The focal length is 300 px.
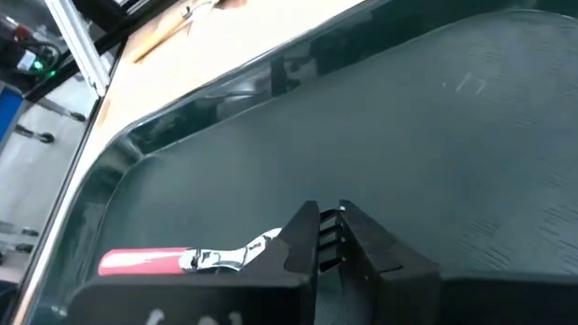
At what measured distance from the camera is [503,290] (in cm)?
3.4

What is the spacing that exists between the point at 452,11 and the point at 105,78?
380mm

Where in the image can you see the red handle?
(142, 262)

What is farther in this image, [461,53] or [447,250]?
[461,53]

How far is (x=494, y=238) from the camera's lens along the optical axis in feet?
0.349

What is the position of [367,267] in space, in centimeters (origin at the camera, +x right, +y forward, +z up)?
(1.8, 6.8, -2.4)

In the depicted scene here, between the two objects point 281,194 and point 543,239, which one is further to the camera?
point 281,194

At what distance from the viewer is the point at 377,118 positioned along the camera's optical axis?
0.154 m

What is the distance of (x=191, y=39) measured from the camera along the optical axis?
30.4 cm

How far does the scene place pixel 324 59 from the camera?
0.182 meters

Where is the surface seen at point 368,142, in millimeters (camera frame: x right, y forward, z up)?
(40, 151, 10)

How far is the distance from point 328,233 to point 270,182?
0.073 m

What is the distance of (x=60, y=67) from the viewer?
1.567 feet

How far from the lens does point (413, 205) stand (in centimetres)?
12.6

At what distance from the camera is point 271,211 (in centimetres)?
16.3

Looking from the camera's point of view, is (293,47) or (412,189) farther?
(293,47)

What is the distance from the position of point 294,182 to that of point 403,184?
57mm

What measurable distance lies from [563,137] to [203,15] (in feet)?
1.042
